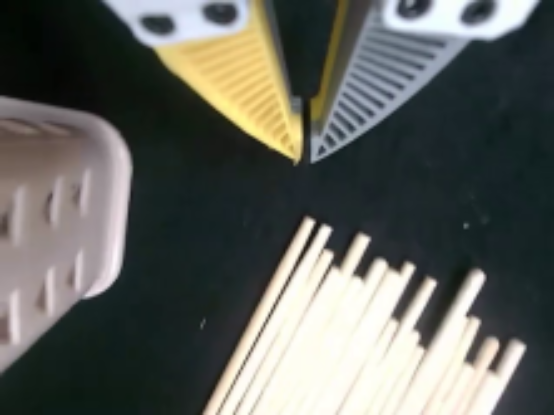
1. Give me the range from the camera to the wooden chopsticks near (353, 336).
about 16.3 centimetres
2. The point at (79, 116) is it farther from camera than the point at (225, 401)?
no
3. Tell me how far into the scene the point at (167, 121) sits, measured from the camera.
about 14.8 centimetres
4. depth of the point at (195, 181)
about 15.3 centimetres
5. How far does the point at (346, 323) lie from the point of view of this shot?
about 16.2 centimetres
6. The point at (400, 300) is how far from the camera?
about 16.1 centimetres
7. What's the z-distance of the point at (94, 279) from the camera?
about 15.4 centimetres
